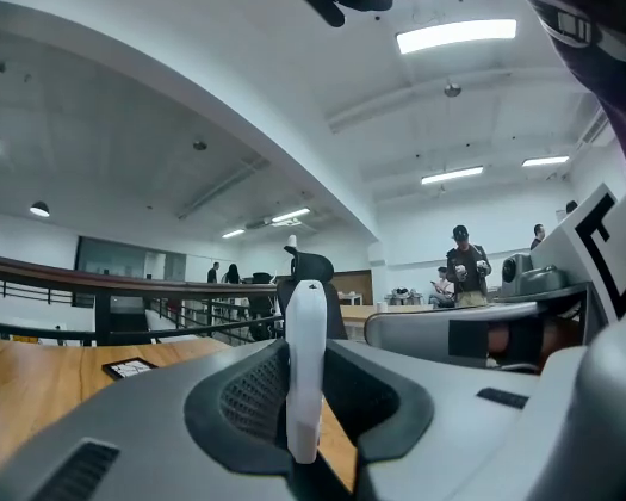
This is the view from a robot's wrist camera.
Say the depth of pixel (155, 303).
4.66 m
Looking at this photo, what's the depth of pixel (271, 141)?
1.45 m
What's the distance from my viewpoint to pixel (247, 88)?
1.23 m
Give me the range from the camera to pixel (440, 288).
3.65 m
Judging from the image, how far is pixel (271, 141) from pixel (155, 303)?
6.43 m
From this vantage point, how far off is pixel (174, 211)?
4.86 m
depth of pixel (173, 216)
4.81 m
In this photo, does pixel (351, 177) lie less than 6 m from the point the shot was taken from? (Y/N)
Y
